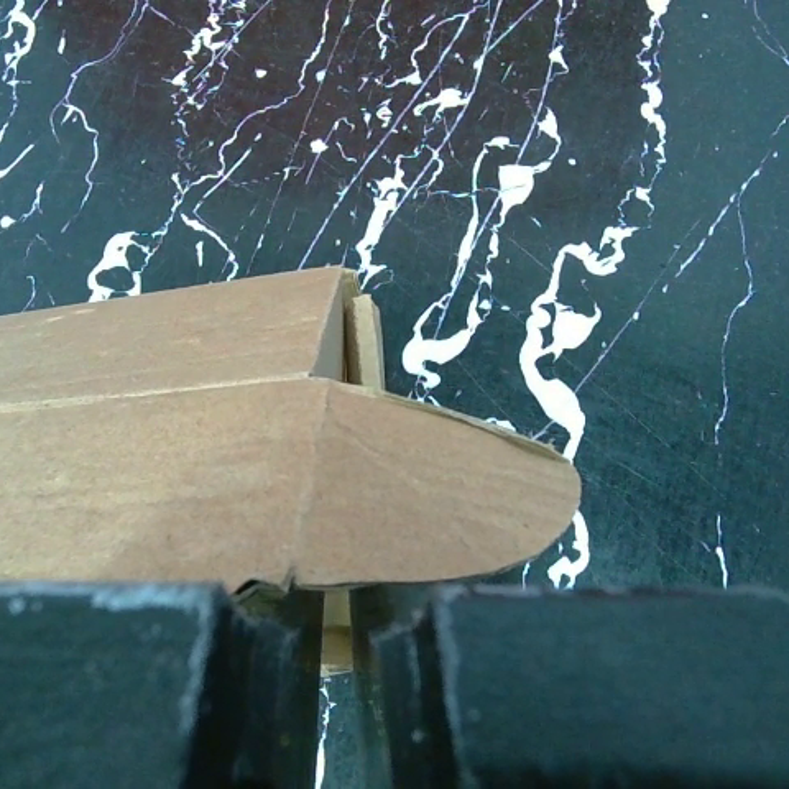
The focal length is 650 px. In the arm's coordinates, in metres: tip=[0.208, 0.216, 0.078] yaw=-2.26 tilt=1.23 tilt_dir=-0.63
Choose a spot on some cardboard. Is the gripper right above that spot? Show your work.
Cardboard: at (171, 434)
Where the gripper would land: (337, 485)
Error right in the image ≈ -0.013 m
Error up in the image ≈ -0.005 m, after correcting for the viewing angle (in raw pixels, the point is above the landing spot)
Image right, in the arm's axes = (cos(yaw), sin(yaw)) = (cos(-2.26), sin(-2.26)) = (-0.636, -0.772)
Image up, in the arm's axes = (-sin(yaw), cos(yaw)) = (0.772, -0.636)
Move = error right × image right + error up × image up = -0.013 × (-0.636, -0.772) + (-0.005) × (0.772, -0.636) = (0.004, 0.013) m
Target = tip + move = (0.208, 0.216) + (0.004, 0.013) = (0.212, 0.229) m
Length of the move = √(0.004² + 0.013²) = 0.014 m
Lined up (within 0.02 m)? 0.014 < 0.02, so yes
